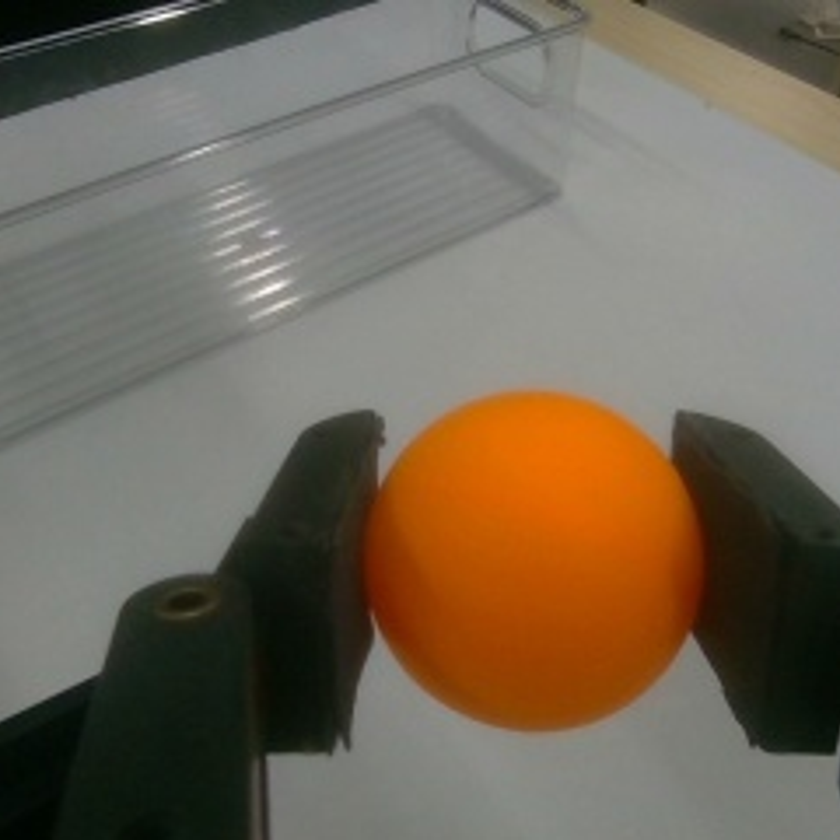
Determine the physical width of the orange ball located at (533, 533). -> 3.6 centimeters.
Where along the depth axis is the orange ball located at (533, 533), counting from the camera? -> 7.6 centimeters.
